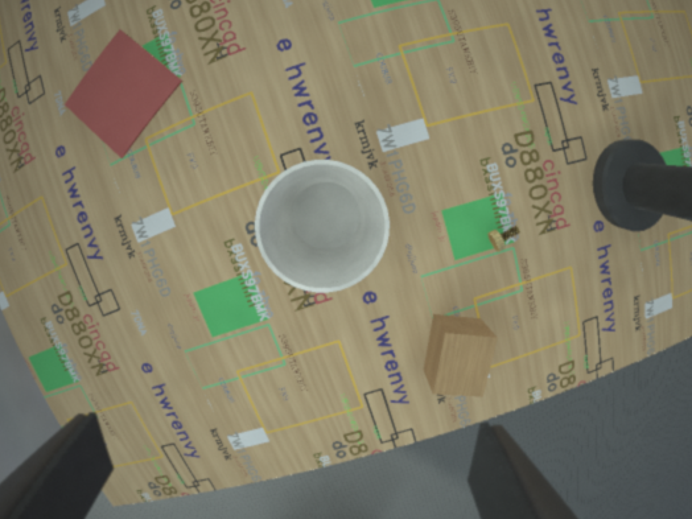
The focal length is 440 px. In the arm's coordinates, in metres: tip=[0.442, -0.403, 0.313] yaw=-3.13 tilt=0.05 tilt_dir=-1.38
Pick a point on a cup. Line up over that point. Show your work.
Cup: at (321, 226)
Spot straight below the gripper: (327, 229)
Offset right in the image ≈ -0.006 m
Offset up in the image ≈ 0.003 m
Image right, in the arm's axes = (cos(yaw), sin(yaw)) = (cos(-3.13), sin(-3.13)) = (-1.000, -0.012)
Image up, in the arm's axes = (-sin(yaw), cos(yaw)) = (0.012, -1.000)
Move = offset right * image right + offset up * image up = -0.006 * (-1.000, -0.012) + 0.003 * (0.012, -1.000) = (0.006, -0.003) m
Goal = tip + move = (0.442, -0.403) + (0.006, -0.003) = (0.448, -0.406) m
Length of the move = sqrt(0.006^2 + (-0.003)^2) = 0.007 m
Lined up already (within 0.02 m)? 0.007 < 0.02, so yes
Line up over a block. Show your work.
Block: at (458, 355)
Spot straight below the gripper: (327, 229)
Offset right in the image ≈ 0.111 m
Offset up in the image ≈ -0.096 m
Image right, in the arm's axes = (cos(yaw), sin(yaw)) = (cos(-3.13), sin(-3.13)) = (-1.000, -0.012)
Image up, in the arm's axes = (-sin(yaw), cos(yaw)) = (0.012, -1.000)
Move = offset right * image right + offset up * image up = 0.111 * (-1.000, -0.012) + (-0.096) * (0.012, -1.000) = (-0.112, 0.095) m
Goal = tip + move = (0.442, -0.403) + (-0.112, 0.095) = (0.330, -0.308) m
Length of the move = sqrt((-0.112)^2 + 0.095^2) = 0.147 m
Lined up already (within 0.02 m)? 0.147 >= 0.02, so no
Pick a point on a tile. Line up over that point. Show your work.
Tile: at (122, 93)
Spot straight below the gripper: (327, 229)
Offset right in the image ≈ -0.187 m
Offset up in the image ≈ 0.131 m
Image right, in the arm's axes = (cos(yaw), sin(yaw)) = (cos(-3.13), sin(-3.13)) = (-1.000, -0.012)
Image up, in the arm's axes = (-sin(yaw), cos(yaw)) = (0.012, -1.000)
Move = offset right * image right + offset up * image up = -0.187 * (-1.000, -0.012) + 0.131 * (0.012, -1.000) = (0.189, -0.129) m
Goal = tip + move = (0.442, -0.403) + (0.189, -0.129) = (0.631, -0.532) m
Length of the move = sqrt(0.189^2 + (-0.129)^2) = 0.229 m
Lined up already (within 0.02 m)? 0.229 >= 0.02, so no
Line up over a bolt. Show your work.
Bolt: at (499, 238)
Spot straight below the gripper: (327, 229)
Offset right in the image ≈ 0.147 m
Offset up in the image ≈ -0.001 m
Image right, in the arm's axes = (cos(yaw), sin(yaw)) = (cos(-3.13), sin(-3.13)) = (-1.000, -0.012)
Image up, in the arm's axes = (-sin(yaw), cos(yaw)) = (0.012, -1.000)
Move = offset right * image right + offset up * image up = 0.147 * (-1.000, -0.012) + (-0.001) * (0.012, -1.000) = (-0.147, -0.001) m
Goal = tip + move = (0.442, -0.403) + (-0.147, -0.001) = (0.295, -0.404) m
Length of the move = sqrt((-0.147)^2 + (-0.001)^2) = 0.147 m
Lined up already (within 0.02 m)? 0.147 >= 0.02, so no
